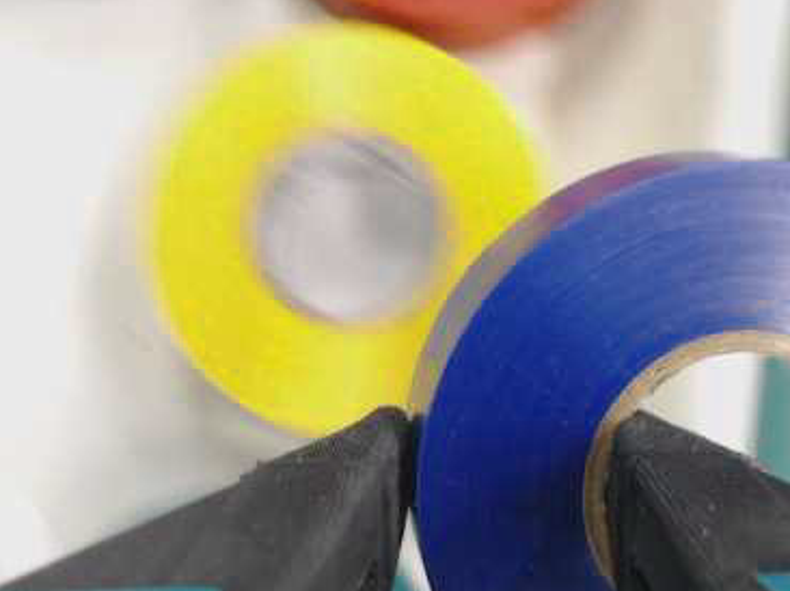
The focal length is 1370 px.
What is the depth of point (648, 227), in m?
0.130
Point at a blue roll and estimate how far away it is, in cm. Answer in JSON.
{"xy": [670, 262], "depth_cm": 13.1}
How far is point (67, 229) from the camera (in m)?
0.267
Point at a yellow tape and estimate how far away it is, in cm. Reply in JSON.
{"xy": [305, 372], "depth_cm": 24.3}
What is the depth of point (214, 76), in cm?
25.1
